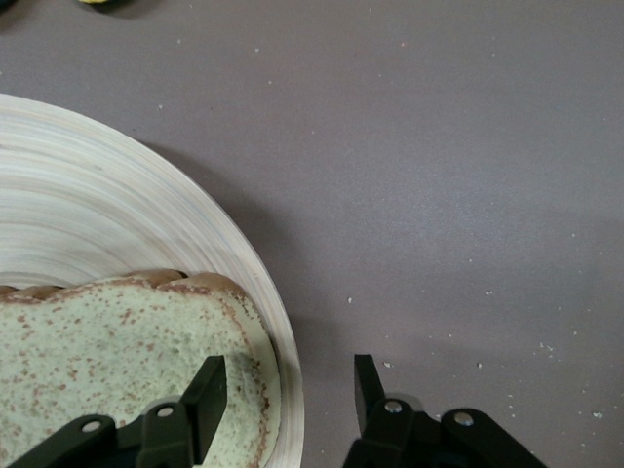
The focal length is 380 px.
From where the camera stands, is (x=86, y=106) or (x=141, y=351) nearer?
(x=141, y=351)

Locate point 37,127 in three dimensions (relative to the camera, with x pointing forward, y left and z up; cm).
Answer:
(15.6, 11.6, 4.5)

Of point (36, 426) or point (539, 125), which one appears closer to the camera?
point (36, 426)

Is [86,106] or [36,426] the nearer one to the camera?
[36,426]

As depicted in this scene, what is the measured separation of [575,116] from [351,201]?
0.141 metres

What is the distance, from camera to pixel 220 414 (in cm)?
14.8

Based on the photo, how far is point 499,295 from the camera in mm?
221

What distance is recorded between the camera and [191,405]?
120 mm

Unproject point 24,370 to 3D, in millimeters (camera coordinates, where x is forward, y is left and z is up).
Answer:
(158, 123, -57)

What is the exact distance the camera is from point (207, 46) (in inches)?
7.96

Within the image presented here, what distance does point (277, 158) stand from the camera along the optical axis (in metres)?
0.208

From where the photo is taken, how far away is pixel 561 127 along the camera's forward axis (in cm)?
21.8

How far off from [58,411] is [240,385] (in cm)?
7.9

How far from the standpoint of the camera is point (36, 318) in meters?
0.157

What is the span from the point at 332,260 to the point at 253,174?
0.215ft

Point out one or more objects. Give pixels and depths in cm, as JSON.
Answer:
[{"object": "bread", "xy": [97, 351], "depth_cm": 15.9}]

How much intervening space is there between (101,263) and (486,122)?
21.8 cm

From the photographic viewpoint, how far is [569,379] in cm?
22.7
